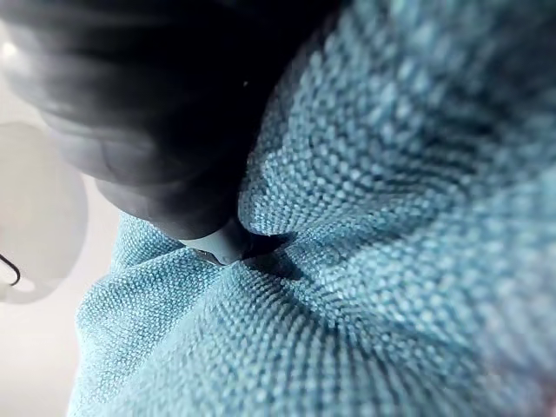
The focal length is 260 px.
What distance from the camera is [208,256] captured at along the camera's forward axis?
92mm

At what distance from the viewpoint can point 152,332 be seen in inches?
3.70

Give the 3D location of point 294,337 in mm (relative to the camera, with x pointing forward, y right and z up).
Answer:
(58, 5, -26)

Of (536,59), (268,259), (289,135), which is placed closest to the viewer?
(536,59)

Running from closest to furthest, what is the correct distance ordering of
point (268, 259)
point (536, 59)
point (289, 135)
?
point (536, 59) < point (289, 135) < point (268, 259)

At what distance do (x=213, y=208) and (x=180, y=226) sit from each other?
0.43 inches

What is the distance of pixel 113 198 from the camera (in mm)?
67

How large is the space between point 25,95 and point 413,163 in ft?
0.222

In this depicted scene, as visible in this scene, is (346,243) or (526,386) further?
(346,243)

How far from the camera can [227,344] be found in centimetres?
6.3

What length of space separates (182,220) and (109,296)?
6.1cm

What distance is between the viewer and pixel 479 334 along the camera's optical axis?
0.133 feet

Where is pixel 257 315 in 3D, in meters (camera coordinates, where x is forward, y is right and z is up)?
(0.066, -0.003, -0.024)

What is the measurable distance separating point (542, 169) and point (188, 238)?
0.076 metres

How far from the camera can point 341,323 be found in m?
0.059

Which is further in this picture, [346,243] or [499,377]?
[346,243]

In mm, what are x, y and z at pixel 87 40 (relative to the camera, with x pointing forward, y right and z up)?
(37, -26, 25)

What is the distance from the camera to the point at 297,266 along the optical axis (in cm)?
7.5

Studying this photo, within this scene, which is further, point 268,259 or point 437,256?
point 268,259

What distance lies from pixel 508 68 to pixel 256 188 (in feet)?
0.156

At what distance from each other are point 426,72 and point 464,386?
0.047 metres

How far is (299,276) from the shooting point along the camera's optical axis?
7.3cm

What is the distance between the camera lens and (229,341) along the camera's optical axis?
0.208 ft
